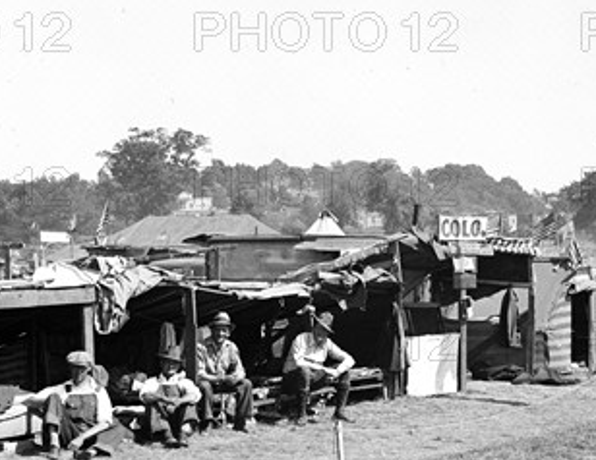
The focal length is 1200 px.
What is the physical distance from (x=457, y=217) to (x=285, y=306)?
3192 millimetres

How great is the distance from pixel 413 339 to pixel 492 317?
4091mm

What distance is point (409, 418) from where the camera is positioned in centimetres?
1620

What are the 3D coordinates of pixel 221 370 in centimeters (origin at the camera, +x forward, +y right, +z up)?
(1515, -96, -177)

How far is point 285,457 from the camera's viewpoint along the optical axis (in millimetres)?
13114

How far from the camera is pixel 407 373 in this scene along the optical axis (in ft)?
60.5

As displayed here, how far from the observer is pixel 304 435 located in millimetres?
14650

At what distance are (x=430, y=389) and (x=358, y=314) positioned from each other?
1.65 m

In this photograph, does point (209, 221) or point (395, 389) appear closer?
point (395, 389)

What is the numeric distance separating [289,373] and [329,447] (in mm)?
2196

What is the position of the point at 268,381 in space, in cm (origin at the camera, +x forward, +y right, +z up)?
(1685, -42, -213)

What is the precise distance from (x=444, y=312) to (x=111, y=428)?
9574 mm

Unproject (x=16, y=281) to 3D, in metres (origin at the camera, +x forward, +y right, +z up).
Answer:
(14.15, -3.24, -0.60)

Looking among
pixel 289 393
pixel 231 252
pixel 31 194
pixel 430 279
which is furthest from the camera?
pixel 31 194

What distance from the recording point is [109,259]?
610 inches

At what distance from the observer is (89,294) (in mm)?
14328

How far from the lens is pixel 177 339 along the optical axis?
16725mm

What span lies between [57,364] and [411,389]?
17.7ft

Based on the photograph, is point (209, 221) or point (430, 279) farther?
point (209, 221)

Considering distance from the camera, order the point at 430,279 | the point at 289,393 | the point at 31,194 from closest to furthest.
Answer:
1. the point at 289,393
2. the point at 430,279
3. the point at 31,194

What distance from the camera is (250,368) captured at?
18.3 meters

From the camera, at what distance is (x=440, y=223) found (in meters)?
18.4
